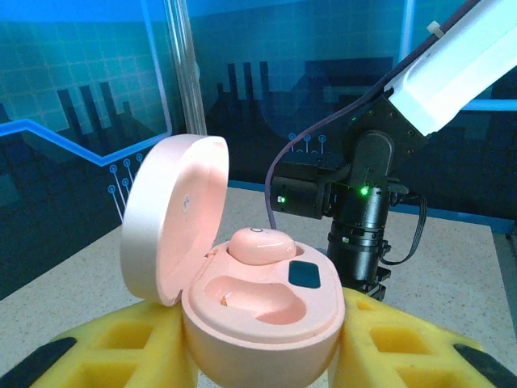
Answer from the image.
What's your best estimate of how long the pink earbud is? Round it.
~0.02m.
I want to know how far the lid @ column 174, row 219 is from the pink earbud @ column 260, row 245. Round it.
~0.03m.
